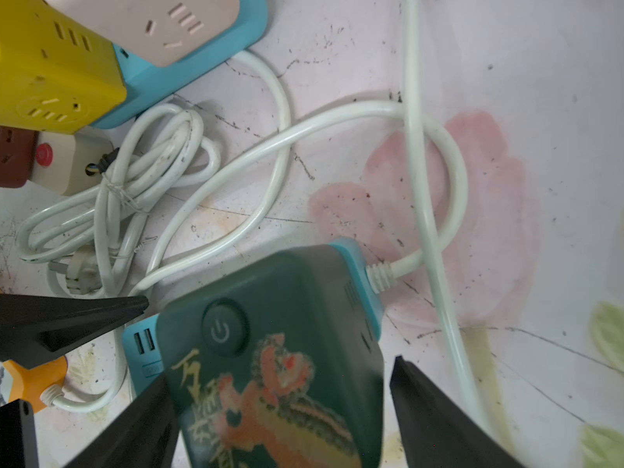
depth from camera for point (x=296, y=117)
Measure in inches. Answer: 6.2 inches or so.
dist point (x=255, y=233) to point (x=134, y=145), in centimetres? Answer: Around 9.6 centimetres, point to point.
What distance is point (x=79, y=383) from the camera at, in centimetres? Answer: About 21.5 centimetres.
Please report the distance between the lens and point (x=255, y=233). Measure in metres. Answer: About 0.167 metres.
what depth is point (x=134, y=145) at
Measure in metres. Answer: The depth is 0.159 metres.
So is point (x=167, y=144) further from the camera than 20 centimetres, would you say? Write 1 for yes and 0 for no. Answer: 0
